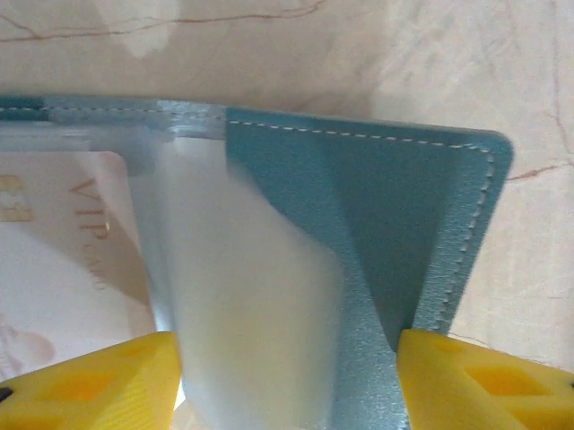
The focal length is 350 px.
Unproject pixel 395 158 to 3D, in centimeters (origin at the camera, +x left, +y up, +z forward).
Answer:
(-2.4, 1.3, 7.6)

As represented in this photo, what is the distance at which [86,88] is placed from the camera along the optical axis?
0.080m

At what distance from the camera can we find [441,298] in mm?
88

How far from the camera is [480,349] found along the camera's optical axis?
0.248 feet

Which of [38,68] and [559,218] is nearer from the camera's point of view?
[38,68]

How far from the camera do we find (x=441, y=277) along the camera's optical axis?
0.279ft

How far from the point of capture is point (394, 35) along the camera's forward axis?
0.079 meters

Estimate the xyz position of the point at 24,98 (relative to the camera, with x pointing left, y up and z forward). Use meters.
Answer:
(0.058, 0.026, 0.079)

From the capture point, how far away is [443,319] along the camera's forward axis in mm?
90

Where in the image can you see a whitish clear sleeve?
(251, 313)

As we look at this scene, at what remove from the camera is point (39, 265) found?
0.087 meters

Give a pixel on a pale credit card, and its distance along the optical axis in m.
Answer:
[63, 269], 0.088 m

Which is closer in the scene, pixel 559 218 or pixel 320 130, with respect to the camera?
pixel 320 130

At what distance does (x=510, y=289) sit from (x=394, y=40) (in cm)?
8.9

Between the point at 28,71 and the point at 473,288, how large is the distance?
0.137 meters

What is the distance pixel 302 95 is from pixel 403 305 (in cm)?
5.8

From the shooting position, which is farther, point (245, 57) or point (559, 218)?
point (559, 218)

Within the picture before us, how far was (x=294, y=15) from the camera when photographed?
76 mm
